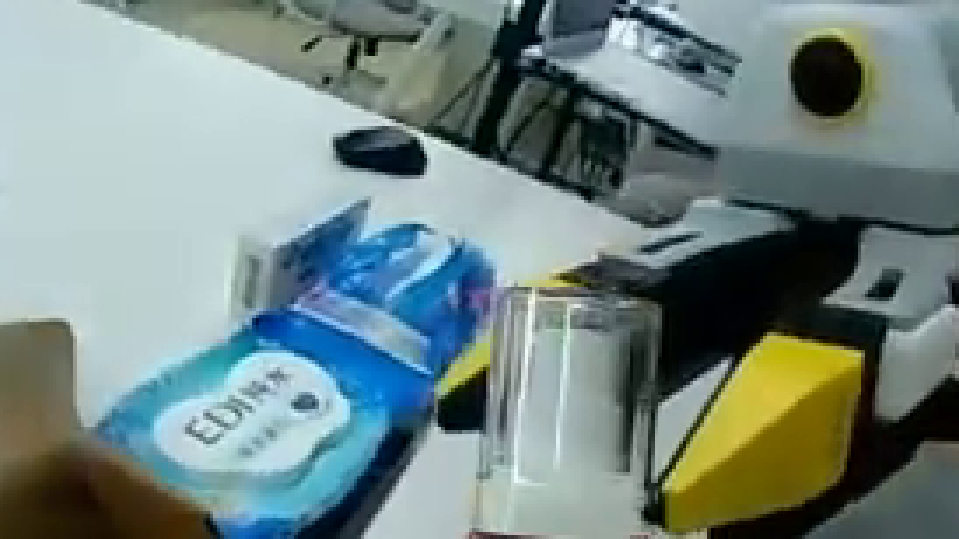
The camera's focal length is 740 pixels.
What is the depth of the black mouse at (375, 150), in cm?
75.6
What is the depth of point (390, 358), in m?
0.411
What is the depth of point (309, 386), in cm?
36.1
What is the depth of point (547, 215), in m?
0.762
